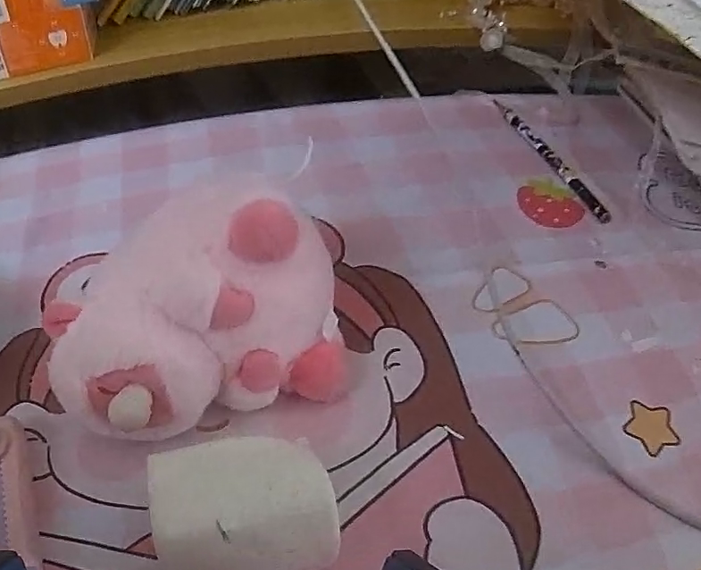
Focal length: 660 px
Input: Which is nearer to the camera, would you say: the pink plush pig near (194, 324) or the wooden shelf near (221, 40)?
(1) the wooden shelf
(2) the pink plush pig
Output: 2
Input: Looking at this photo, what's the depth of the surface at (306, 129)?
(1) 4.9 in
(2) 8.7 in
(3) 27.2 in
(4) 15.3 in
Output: 4
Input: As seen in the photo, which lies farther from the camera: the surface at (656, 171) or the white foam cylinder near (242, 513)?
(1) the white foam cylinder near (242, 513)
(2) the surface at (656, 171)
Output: 2
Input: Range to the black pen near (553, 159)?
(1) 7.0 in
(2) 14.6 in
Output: 2
